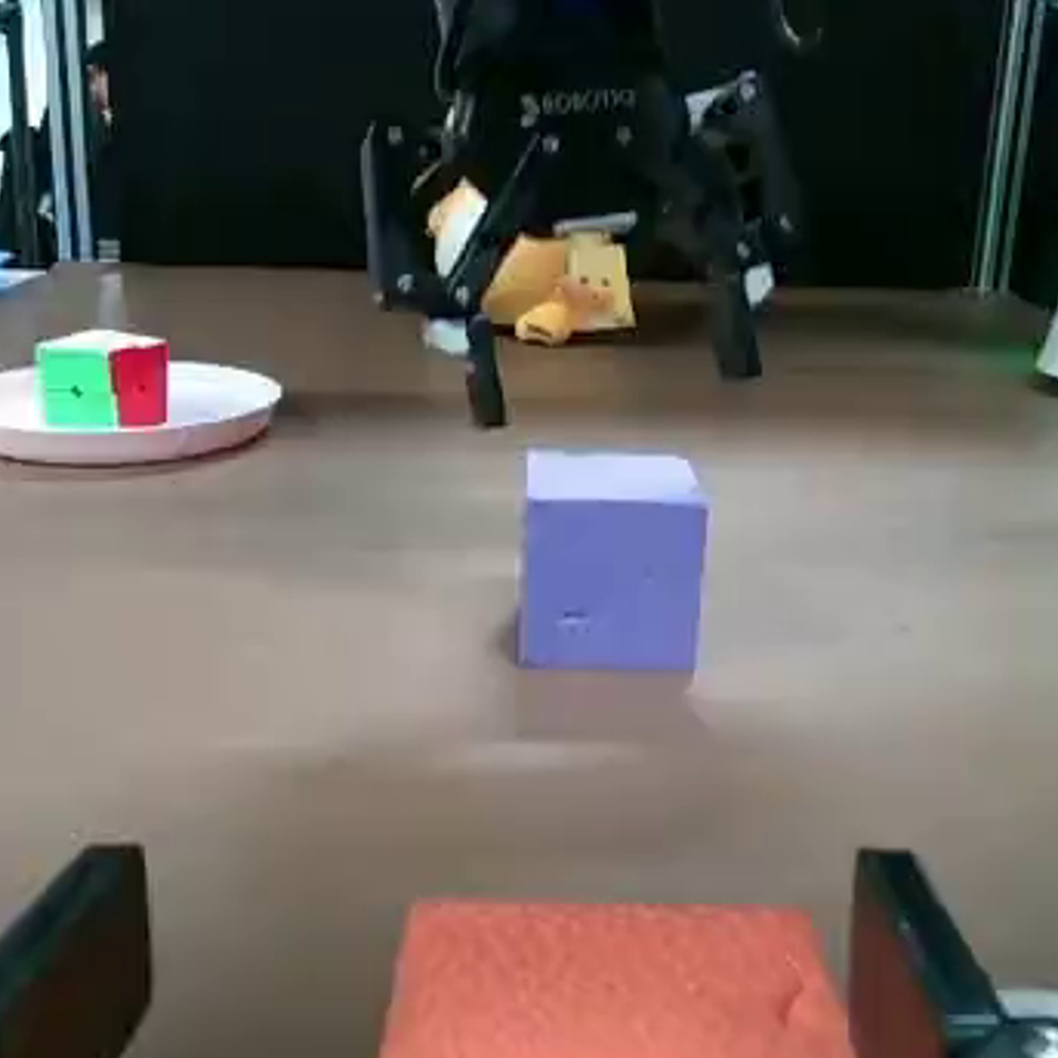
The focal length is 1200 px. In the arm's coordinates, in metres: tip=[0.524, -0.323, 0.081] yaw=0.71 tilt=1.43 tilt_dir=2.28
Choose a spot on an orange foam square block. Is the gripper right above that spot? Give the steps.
Orange foam square block: at (612, 1056)
Where the gripper would land: (506, 992)
Error right in the picture ≈ 0.014 m
Error up in the picture ≈ -0.012 m
Picture right, in the arm's axes = (cos(yaw), sin(yaw)) = (cos(0.71), sin(0.71)) = (0.758, 0.652)
Picture up, in the arm's axes = (-sin(yaw), cos(yaw)) = (-0.652, 0.758)
Move = error right × picture right + error up × picture up = 0.014 × (0.758, 0.652) + (-0.012) × (-0.652, 0.758) = (0.018, 0.000) m
Target = tip + move = (0.524, -0.323) + (0.018, 0.000) = (0.542, -0.323) m
Distance to move = √(0.018² + 0.000²) = 0.018 m
Lined up (within 0.02 m)? 0.018 < 0.02, so yes
